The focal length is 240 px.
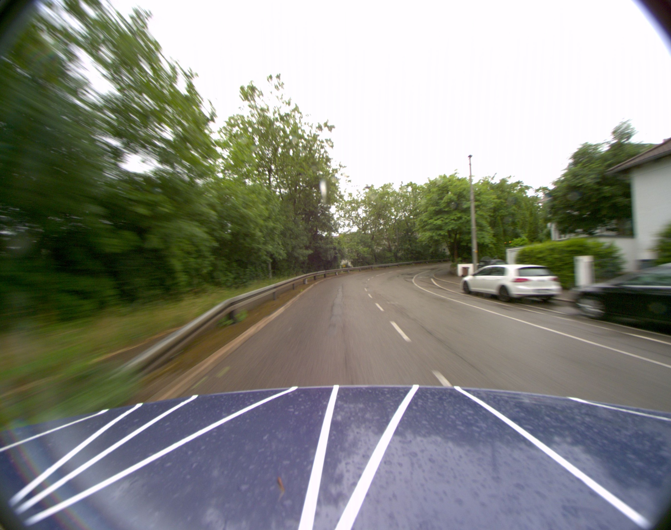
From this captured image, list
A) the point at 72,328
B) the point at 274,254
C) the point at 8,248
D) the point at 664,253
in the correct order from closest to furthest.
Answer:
the point at 8,248 < the point at 72,328 < the point at 664,253 < the point at 274,254

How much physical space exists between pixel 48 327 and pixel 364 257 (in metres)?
37.2

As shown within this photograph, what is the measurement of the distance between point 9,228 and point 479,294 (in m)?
14.4

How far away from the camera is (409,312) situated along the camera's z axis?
8.46 metres

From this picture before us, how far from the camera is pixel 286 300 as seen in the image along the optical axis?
10379 millimetres

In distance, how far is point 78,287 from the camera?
561 centimetres

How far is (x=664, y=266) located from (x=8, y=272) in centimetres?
1681

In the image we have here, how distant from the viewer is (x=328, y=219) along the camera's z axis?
89.6ft

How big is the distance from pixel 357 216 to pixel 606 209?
112 feet

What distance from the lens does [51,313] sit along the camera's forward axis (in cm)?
518

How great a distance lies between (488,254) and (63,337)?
92.1 feet

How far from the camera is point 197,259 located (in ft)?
30.2

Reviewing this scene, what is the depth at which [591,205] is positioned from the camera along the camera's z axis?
18.9m

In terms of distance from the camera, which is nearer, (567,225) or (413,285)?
(413,285)

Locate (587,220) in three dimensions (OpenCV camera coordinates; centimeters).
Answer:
(2336, -442, 2198)

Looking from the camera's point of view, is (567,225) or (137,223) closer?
(137,223)

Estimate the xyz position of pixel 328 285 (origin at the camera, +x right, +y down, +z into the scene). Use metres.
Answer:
(-0.67, 1.38, 18.84)

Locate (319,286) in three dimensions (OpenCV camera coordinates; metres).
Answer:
(-1.31, 1.43, 17.46)

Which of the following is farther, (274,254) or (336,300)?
(274,254)

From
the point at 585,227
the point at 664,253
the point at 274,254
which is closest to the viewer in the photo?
the point at 664,253

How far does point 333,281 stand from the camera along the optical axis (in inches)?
850

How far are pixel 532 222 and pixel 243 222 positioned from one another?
34.6 m

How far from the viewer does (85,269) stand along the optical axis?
5413 mm
